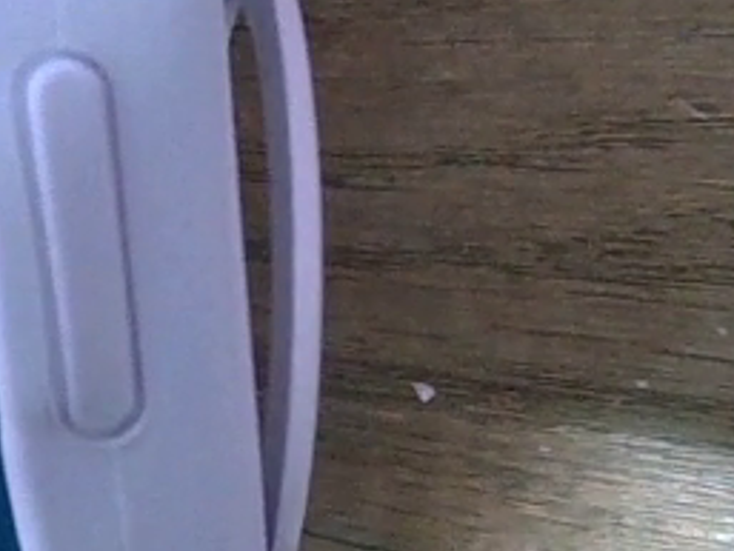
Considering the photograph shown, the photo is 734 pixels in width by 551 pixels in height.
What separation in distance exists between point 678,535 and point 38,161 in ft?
0.291

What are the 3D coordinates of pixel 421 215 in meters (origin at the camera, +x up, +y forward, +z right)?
(0.006, 0.116, 0.005)

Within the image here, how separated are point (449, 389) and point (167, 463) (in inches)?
2.79

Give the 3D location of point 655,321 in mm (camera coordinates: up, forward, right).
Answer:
(-4, 109, 27)

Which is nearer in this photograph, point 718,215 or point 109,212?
point 109,212

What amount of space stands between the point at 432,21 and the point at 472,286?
0.027 meters

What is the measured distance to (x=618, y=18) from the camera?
0.333 ft

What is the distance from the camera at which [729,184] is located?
0.102m

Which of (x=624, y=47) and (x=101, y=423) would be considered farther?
(x=624, y=47)

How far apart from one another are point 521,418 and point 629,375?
0.013 meters

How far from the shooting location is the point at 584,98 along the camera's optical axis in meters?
0.105

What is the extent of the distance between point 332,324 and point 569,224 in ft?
0.096

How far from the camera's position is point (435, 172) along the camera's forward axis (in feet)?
0.373

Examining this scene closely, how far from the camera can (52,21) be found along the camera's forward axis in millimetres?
43

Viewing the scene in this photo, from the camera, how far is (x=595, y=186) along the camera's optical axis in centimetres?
10.7

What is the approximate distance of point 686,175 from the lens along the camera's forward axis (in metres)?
0.104

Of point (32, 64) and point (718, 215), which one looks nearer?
point (32, 64)

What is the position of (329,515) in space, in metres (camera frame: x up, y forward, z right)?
(-0.029, 0.134, -0.005)

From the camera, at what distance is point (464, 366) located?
119mm

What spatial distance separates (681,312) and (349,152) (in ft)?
0.119

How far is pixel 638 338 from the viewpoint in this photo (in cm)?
11.1
